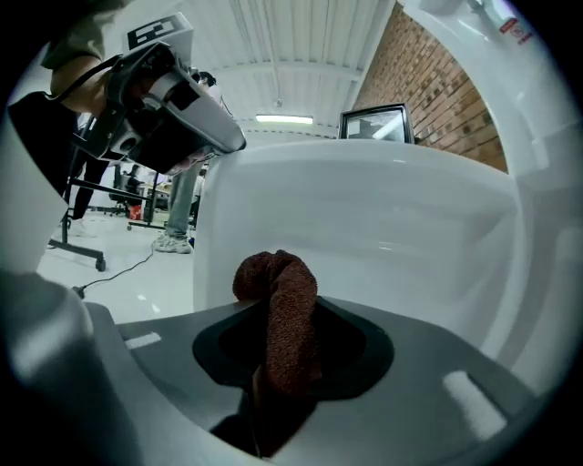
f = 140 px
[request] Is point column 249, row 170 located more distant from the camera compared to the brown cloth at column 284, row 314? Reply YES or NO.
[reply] YES
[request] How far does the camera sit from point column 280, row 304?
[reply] approximately 6.3 centimetres
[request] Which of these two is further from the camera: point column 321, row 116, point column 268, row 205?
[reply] point column 321, row 116
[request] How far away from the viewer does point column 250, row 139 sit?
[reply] approximately 340.6 centimetres
